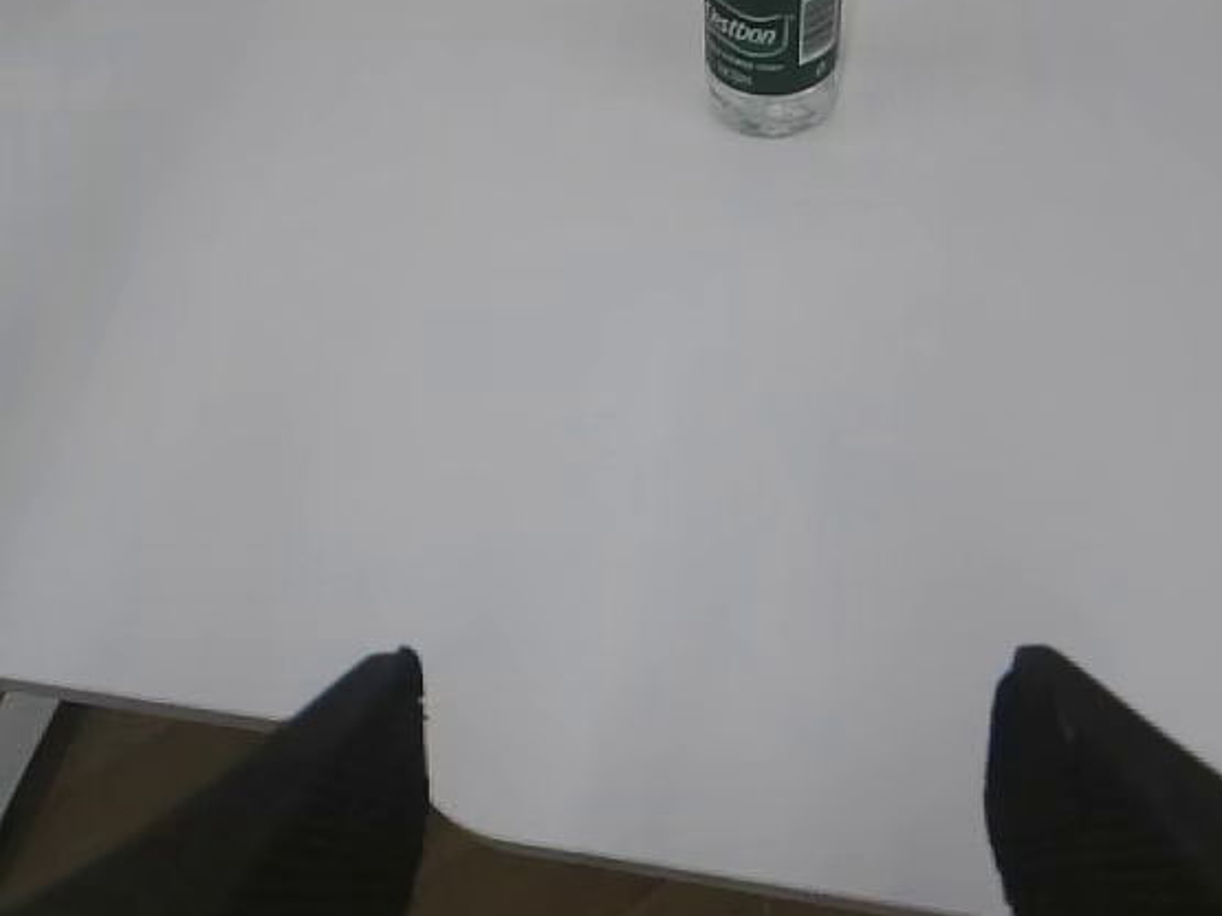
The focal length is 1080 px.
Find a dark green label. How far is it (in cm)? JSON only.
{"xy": [771, 34], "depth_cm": 43.0}
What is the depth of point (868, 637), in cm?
35.3
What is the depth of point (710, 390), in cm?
40.8
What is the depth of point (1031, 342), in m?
0.413
